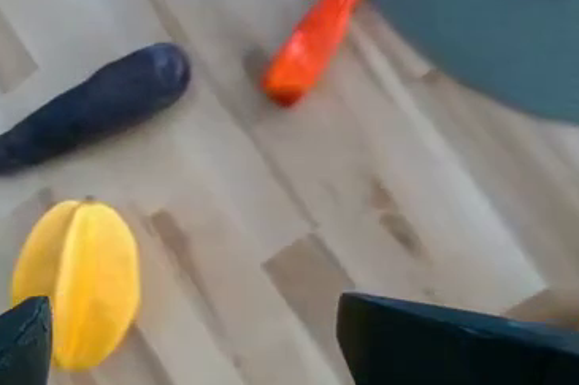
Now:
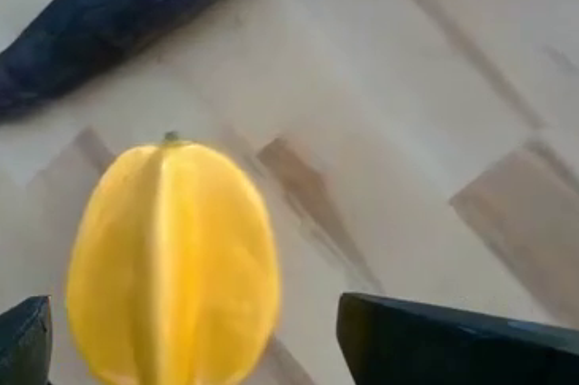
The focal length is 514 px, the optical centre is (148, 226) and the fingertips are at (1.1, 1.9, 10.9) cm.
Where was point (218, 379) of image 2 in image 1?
[96, 350]
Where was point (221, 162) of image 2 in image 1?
[112, 216]
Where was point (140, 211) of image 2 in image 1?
[59, 236]
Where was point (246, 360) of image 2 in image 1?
[113, 341]
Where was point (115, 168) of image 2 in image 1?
[51, 212]
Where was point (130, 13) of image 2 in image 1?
[80, 124]
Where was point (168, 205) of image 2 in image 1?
[76, 235]
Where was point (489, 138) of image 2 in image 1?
[287, 228]
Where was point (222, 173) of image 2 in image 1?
[113, 223]
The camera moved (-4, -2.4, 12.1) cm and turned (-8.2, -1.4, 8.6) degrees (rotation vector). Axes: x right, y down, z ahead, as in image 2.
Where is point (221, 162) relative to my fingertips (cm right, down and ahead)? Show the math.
Match in image 1: (112, 216)
Lens distortion: small
Without the rotation = (112, 216) rotated by (8.2, 1.4, -8.6) degrees = (118, 147)
Parallax in x = 118 - 221 = -103 px
Pixels from centre = 118 - 148 = -30 px
Depth = (focal length × move right - pixels from centre × move ahead) / parallax = (514 × (-4) - (-30) × 12.1) / (-103) = (-2056 - (-363)) / (-103) = -1693 / (-103) = 16.4 cm
Right of the camera = (x - centre x) × depth / focal length = (221 - 148) × 16.4 / 514 = 2.3 cm
Down from the camera = (y - centre y) × depth / focal length = (162 - 226) × 16.4 / 514 = -2.0 cm
Offset = (right, down, depth) - fingertips = (2.3, -2.0, 16.4) - (1.1, 1.9, 10.9) = (1.2, -3.9, 5.5) cm
Between the fingers? no
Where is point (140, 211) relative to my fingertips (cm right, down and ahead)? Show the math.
Match in image 1: (59, 236)
Lens distortion: small
Without the rotation = (59, 236) rotated by (8.2, 1.4, -8.6) degrees = (68, 175)
Parallax in x = 68 - 140 = -72 px
Pixels from centre = 68 - 148 = -80 px
Depth = (focal length × move right - pixels from centre × move ahead) / parallax = (514 × (-4) - (-80) × 12.1) / (-72) = (-2056 - (-968)) / (-72) = -1088 / (-72) = 15.1 cm
Right of the camera = (x - centre x) × depth / focal length = (140 - 148) × 15.1 / 514 = -0.2 cm
Down from the camera = (y - centre y) × depth / focal length = (211 - 226) × 15.1 / 514 = -0.4 cm
Offset = (right, down, depth) - fingertips = (-0.2, -0.4, 15.1) - (1.1, 1.9, 10.9) = (-1.3, -2.3, 4.2) cm
Between the fingers? no
